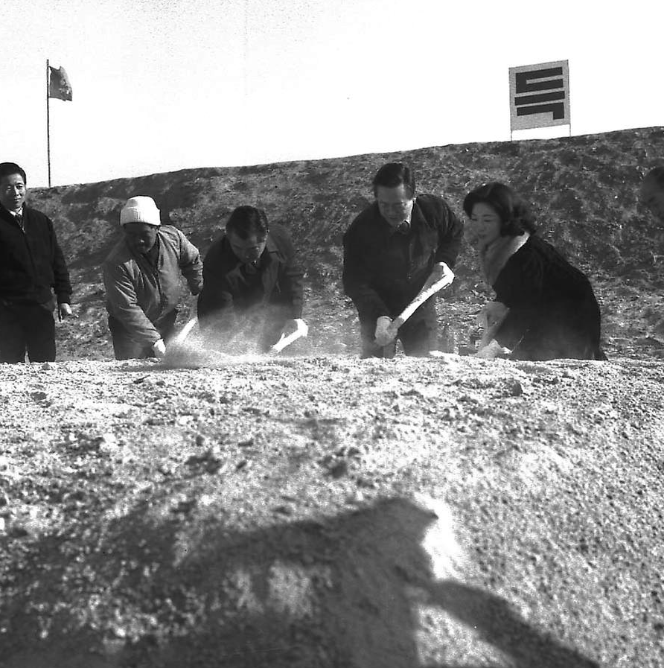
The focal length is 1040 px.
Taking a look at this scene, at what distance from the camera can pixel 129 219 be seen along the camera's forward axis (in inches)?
190

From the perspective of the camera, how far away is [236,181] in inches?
754

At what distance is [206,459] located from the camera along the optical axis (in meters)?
2.81

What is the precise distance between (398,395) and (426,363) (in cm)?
60

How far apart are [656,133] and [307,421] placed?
51.2 ft

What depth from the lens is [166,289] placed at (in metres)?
4.97

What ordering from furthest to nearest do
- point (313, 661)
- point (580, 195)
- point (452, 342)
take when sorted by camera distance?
point (580, 195) → point (452, 342) → point (313, 661)

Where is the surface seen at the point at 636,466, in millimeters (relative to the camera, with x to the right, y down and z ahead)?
(952, 415, 3228)

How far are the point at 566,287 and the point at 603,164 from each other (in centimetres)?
1336

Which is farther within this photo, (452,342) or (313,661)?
(452,342)

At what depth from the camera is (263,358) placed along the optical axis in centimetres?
432

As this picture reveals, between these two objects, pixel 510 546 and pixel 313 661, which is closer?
pixel 313 661

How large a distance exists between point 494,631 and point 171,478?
93cm

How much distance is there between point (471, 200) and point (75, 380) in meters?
1.75

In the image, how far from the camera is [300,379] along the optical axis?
360 cm

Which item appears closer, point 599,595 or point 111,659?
point 111,659

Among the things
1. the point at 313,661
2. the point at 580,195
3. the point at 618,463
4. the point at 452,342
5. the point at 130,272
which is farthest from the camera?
the point at 580,195

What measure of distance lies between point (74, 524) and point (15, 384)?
1361 millimetres

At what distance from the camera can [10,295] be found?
4.94 meters

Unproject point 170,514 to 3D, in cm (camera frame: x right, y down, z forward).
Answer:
(-40, 44, 257)

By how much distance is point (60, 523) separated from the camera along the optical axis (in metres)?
2.62

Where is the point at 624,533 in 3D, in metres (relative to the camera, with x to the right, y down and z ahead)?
(0.82, 0.56, 2.88)

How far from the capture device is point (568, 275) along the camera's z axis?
4.18m
